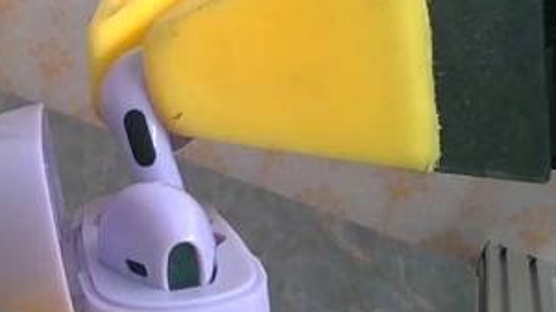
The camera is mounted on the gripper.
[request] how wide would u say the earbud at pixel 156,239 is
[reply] 1.4 centimetres
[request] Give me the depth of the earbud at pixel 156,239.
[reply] 8.3 centimetres
